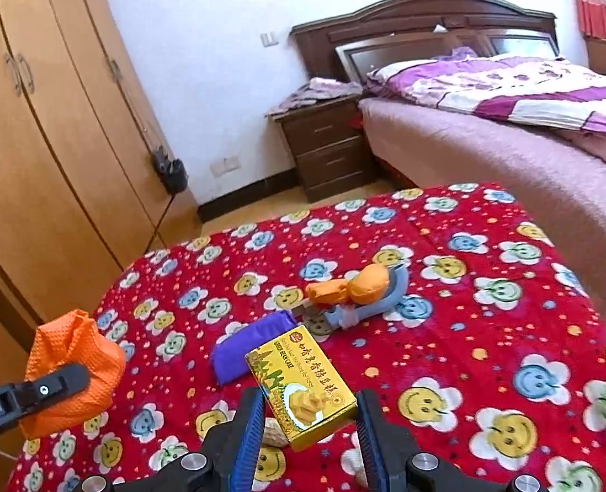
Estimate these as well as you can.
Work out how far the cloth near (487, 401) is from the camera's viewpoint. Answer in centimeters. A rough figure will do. around 16 cm
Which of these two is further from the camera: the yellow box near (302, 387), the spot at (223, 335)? the spot at (223, 335)
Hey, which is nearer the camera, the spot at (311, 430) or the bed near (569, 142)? the spot at (311, 430)
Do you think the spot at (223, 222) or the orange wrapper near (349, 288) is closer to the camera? the orange wrapper near (349, 288)
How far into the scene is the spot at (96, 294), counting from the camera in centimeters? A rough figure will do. around 77 cm
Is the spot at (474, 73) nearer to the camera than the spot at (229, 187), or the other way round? the spot at (474, 73)
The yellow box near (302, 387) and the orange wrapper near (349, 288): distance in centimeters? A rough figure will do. around 13 cm
